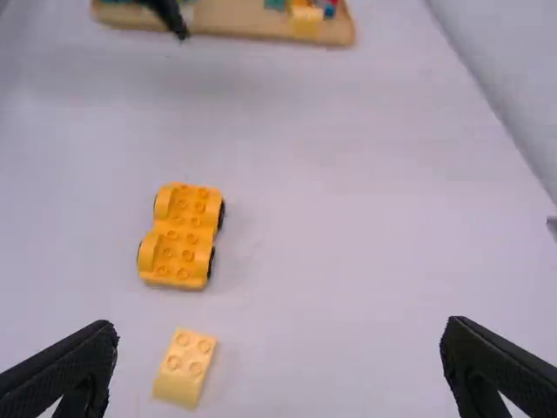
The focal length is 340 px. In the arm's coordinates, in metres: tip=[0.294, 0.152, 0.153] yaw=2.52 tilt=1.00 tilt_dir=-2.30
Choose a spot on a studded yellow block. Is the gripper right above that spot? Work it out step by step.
Studded yellow block: pixel (178, 382)
Where the gripper would land: (242, 387)
Error right in the picture ≈ -0.045 m
Error up in the picture ≈ 0.001 m
Picture right, in the arm's axes = (cos(yaw), sin(yaw)) = (cos(2.52), sin(2.52)) = (-0.813, 0.582)
Picture up, in the arm's axes = (-sin(yaw), cos(yaw)) = (-0.582, -0.813)
Move = error right × picture right + error up × picture up = -0.045 × (-0.813, 0.582) + 0.001 × (-0.582, -0.813) = (0.036, -0.027) m
Target = tip + move = (0.294, 0.152) + (0.036, -0.027) = (0.330, 0.125) m
Distance to move = √(0.036² + (-0.027)²) = 0.045 m
Lined up (within 0.02 m)? 0.045 ≥ 0.02, so no
